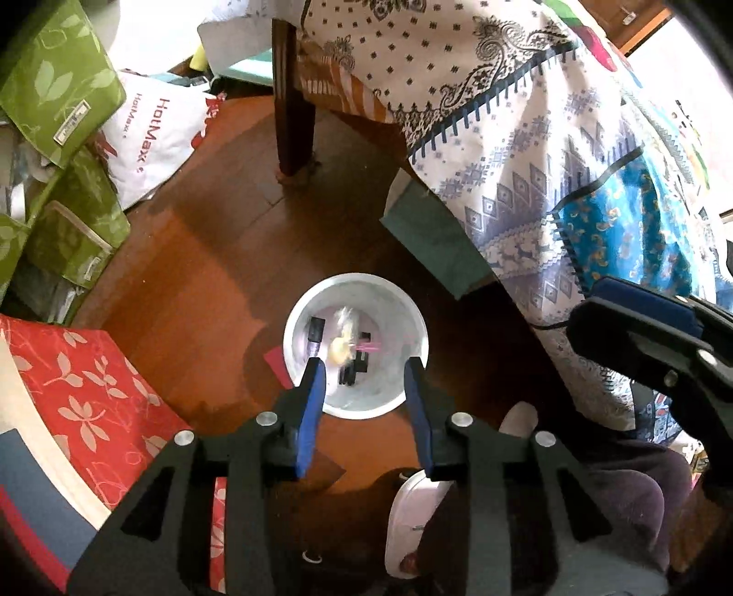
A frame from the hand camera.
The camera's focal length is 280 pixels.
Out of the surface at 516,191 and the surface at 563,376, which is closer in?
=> The surface at 516,191
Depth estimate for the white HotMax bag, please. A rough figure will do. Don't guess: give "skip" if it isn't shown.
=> 15 inches
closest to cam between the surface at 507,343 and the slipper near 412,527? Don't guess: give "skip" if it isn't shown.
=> The slipper near 412,527
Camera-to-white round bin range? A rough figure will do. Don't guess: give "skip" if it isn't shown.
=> 20 inches
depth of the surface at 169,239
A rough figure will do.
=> 19 inches
